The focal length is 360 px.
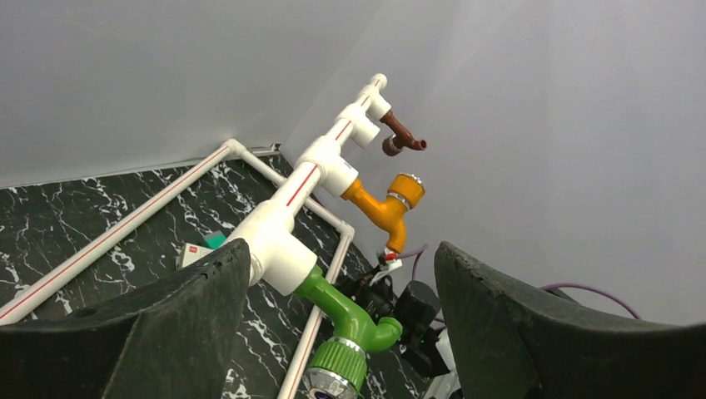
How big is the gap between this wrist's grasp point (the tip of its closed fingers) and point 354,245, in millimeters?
837

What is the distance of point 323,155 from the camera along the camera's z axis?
1.195 ft

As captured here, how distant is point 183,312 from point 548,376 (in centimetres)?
8.0

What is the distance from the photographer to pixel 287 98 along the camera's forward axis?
0.92 meters

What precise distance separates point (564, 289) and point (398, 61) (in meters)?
0.63

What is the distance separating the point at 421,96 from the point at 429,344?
0.55 m

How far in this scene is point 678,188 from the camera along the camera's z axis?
623 millimetres

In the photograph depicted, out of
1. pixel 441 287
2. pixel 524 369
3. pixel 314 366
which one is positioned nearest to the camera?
pixel 524 369

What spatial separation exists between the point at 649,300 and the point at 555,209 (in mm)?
237

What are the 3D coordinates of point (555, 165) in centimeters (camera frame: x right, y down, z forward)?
(42.3, -7.8, 72.2)

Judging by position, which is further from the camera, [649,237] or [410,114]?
[410,114]

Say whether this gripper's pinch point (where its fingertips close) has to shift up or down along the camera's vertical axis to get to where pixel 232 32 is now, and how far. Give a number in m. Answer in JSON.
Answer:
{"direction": "up", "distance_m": 0.323}

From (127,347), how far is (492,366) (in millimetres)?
82

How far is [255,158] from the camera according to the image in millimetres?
924

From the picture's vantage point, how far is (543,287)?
77.4 centimetres

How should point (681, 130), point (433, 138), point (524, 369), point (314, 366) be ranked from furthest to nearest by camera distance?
point (433, 138), point (681, 130), point (314, 366), point (524, 369)

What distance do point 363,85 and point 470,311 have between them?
884 millimetres

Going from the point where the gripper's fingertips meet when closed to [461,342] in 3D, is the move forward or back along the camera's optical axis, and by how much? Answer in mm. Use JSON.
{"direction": "back", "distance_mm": 37}

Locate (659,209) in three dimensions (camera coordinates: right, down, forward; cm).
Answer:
(56.7, 1.2, 64.2)

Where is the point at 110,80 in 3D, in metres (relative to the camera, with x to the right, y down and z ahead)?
(-0.363, -0.190, 0.546)

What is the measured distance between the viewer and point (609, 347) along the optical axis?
0.05 m

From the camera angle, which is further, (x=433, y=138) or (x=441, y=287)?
(x=433, y=138)

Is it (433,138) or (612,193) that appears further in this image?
(433,138)

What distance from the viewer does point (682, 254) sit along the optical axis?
64.1 centimetres

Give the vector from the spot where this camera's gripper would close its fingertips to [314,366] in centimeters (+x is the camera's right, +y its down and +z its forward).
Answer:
(-1.8, 8.8, 8.2)

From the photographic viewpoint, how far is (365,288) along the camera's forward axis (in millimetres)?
681

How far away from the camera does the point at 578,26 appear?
2.157ft
